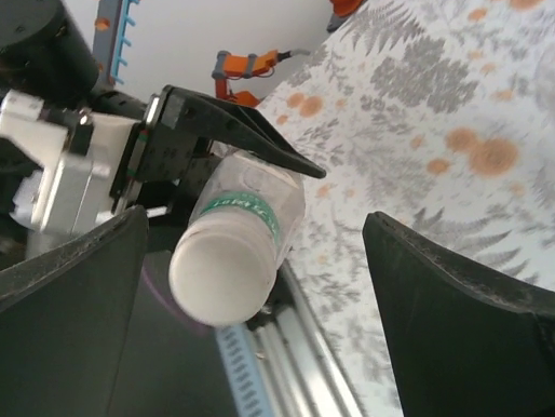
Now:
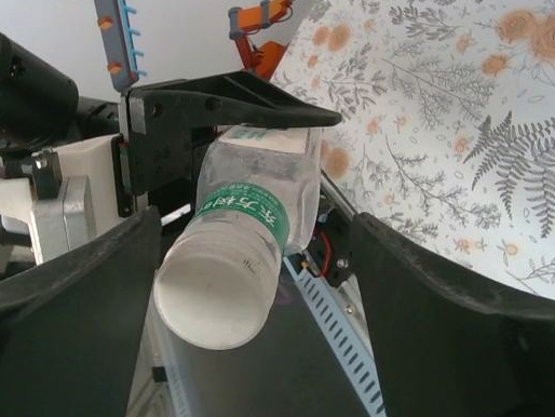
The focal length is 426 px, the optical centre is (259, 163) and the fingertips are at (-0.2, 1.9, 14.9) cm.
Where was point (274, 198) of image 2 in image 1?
[275, 216]
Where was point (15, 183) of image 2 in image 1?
[56, 129]
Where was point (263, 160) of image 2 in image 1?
[269, 183]
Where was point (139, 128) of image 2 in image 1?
[169, 121]
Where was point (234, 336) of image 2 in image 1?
[232, 313]
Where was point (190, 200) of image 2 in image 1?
[168, 203]
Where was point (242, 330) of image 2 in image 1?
[240, 309]
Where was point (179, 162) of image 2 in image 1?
[177, 166]
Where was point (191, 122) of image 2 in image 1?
[209, 133]
